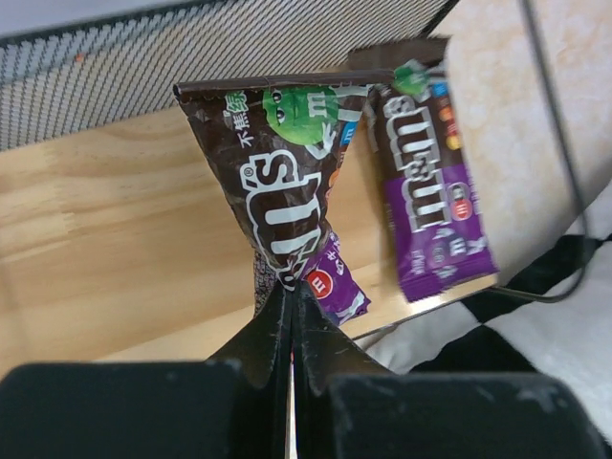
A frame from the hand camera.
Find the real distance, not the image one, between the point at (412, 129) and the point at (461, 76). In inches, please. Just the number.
10.4
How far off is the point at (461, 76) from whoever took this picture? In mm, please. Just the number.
437
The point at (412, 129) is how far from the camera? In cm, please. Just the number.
22.0
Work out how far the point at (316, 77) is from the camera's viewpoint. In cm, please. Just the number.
10.4
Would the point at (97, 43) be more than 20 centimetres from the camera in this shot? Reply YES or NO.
NO
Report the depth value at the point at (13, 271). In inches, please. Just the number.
7.8
